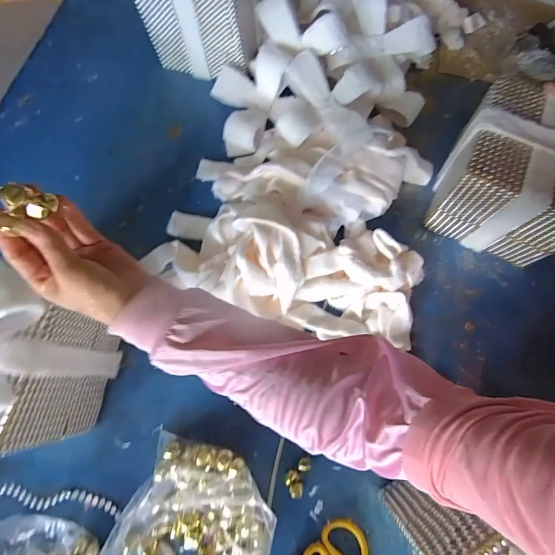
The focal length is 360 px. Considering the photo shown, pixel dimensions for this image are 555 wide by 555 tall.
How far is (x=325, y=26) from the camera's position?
62.5cm

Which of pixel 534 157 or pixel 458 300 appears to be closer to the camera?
pixel 534 157

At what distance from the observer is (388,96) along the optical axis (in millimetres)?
705

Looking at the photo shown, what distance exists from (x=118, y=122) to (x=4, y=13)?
1703 millimetres

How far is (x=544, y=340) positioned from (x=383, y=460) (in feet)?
1.606

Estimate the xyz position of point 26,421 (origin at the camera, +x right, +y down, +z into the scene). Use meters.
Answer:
(-0.283, 0.161, 0.457)

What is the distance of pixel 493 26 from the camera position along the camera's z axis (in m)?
0.769

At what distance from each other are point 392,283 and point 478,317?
175mm

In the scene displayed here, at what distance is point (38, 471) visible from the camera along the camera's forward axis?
0.603 metres

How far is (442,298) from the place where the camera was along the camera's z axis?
0.640 meters

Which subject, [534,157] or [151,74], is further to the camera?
[151,74]

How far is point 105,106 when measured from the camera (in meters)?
0.784

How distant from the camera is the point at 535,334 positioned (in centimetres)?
60.6

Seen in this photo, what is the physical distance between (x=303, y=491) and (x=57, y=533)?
334mm

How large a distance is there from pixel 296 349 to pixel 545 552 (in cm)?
20.9

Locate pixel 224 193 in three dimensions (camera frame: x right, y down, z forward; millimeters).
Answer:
(-100, -163, 692)

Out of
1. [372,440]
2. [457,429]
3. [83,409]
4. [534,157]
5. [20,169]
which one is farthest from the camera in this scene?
[20,169]

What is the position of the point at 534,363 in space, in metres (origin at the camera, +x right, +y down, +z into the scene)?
(0.440, 0.145, 0.600)

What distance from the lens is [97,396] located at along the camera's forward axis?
0.594 metres

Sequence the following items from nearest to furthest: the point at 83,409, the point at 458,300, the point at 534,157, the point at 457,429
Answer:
the point at 457,429 < the point at 534,157 < the point at 83,409 < the point at 458,300

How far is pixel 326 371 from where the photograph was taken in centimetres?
34.1

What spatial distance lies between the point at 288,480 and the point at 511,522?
0.409 metres

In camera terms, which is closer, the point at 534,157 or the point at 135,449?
the point at 534,157
